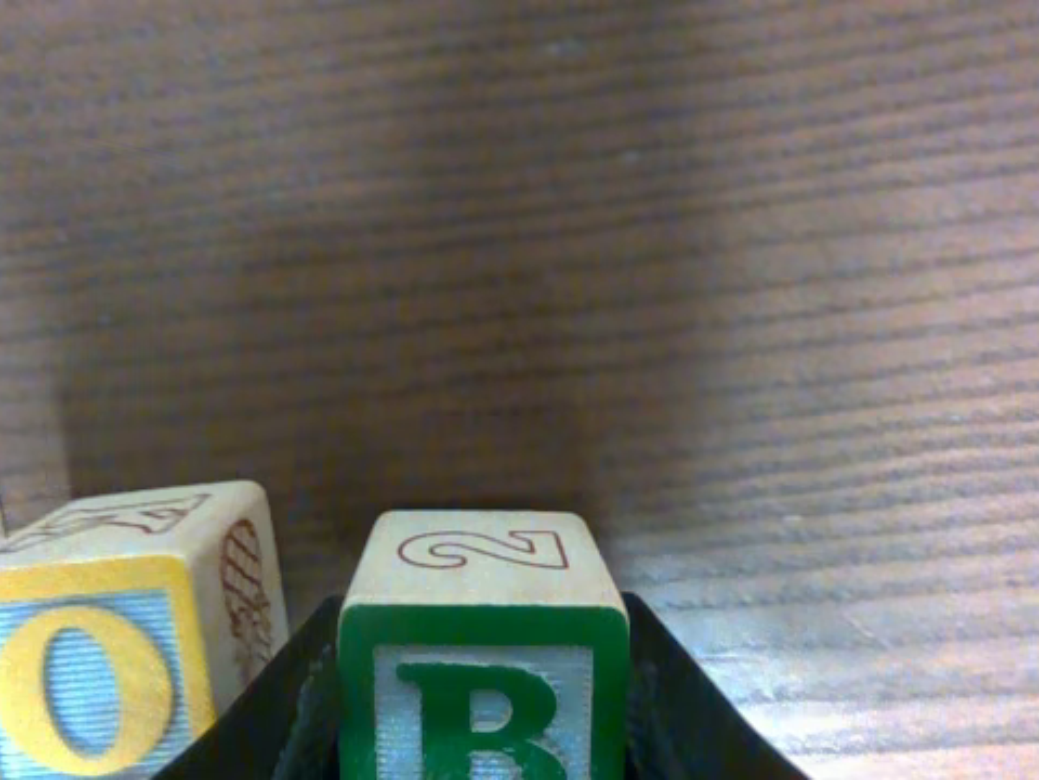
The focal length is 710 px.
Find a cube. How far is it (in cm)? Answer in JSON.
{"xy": [483, 646], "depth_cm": 7.1}
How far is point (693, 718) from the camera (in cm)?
6.1
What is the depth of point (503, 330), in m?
0.101
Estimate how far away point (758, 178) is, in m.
0.099
